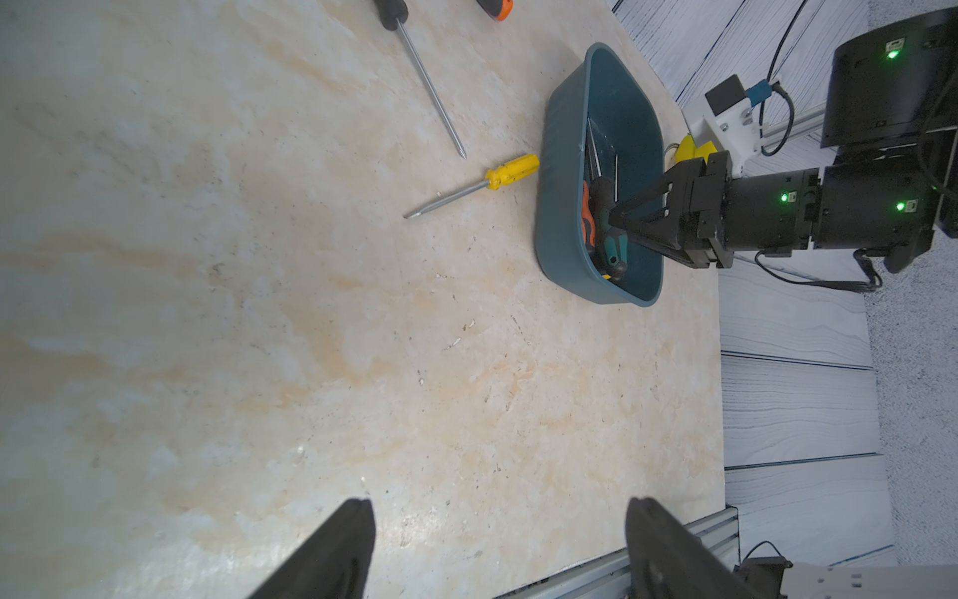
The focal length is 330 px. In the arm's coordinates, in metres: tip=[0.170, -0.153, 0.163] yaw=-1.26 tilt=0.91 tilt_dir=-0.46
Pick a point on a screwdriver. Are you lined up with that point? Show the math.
Screwdriver: at (517, 169)
Going straight down, the gripper lands at: (327, 429)
Offset right in the picture ≈ 0.150 m
Offset up in the picture ≈ 0.207 m
Picture right, in the arm's axes = (cos(yaw), sin(yaw)) = (cos(-1.26), sin(-1.26)) = (0.306, -0.952)
Picture up, in the arm's axes = (-sin(yaw), cos(yaw)) = (0.952, 0.306)
Move = offset right * picture right + offset up * picture up = 0.150 * (0.306, -0.952) + 0.207 * (0.952, 0.306) = (0.243, -0.079) m
New position = tip + move = (0.170, -0.153) + (0.243, -0.079) = (0.413, -0.232) m
Length of the move = sqrt(0.243^2 + (-0.079)^2) = 0.256 m
Lined up (within 0.02 m)? 0.256 >= 0.02, so no
